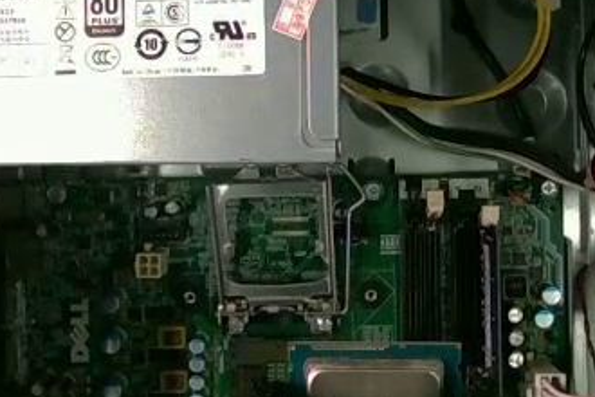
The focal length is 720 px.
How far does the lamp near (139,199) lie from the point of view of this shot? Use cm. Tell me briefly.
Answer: I don't see the lamp anywhere in the frame.
